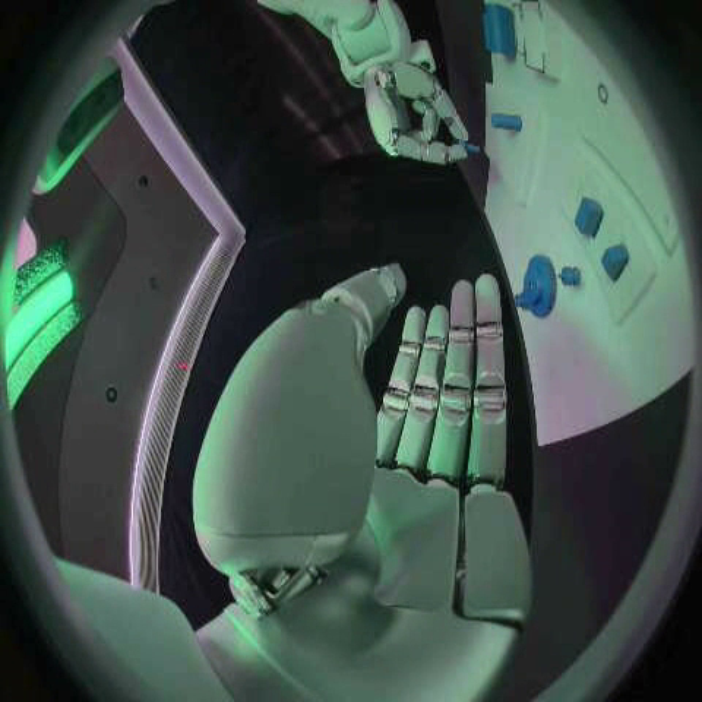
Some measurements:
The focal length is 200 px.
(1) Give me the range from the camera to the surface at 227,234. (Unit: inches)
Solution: Depth: 58.5 inches.
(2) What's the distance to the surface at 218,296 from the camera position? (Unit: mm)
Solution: Around 1463 millimeters.
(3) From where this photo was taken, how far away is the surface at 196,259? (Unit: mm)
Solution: It's about 1291 millimeters away.
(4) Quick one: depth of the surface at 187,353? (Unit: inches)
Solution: Around 49.9 inches.
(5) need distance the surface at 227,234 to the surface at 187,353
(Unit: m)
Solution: Estimated: 0.914 meters.
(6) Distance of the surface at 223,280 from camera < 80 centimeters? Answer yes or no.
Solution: No
